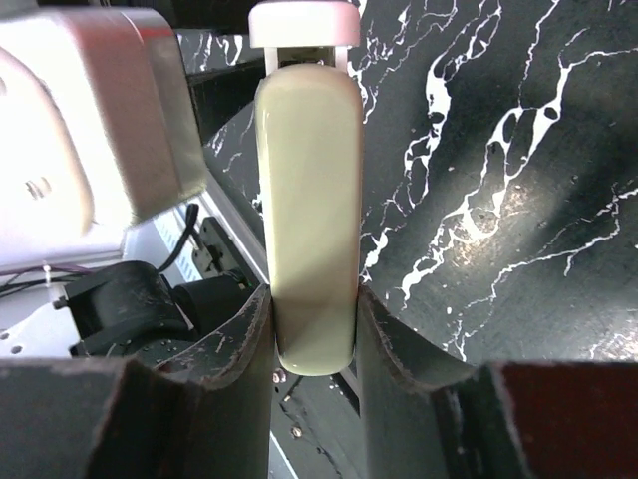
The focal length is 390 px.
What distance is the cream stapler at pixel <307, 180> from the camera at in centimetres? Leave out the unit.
11.4

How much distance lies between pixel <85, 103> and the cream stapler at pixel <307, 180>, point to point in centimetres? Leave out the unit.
6.0

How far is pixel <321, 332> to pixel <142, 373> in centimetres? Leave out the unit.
9.4

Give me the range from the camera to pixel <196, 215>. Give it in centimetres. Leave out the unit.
44.7

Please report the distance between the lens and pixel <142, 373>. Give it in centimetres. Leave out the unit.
4.1

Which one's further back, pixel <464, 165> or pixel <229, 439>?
pixel <464, 165>

